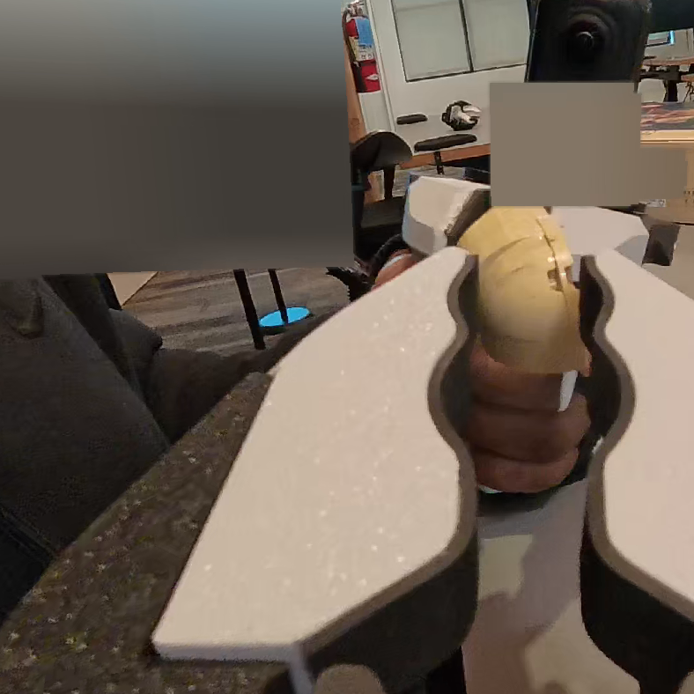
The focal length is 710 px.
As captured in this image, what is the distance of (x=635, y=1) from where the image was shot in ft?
0.774

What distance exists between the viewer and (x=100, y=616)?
0.244ft

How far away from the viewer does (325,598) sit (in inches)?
2.79

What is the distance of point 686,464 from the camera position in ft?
0.246

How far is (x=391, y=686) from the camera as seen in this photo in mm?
76

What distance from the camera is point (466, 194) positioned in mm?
170
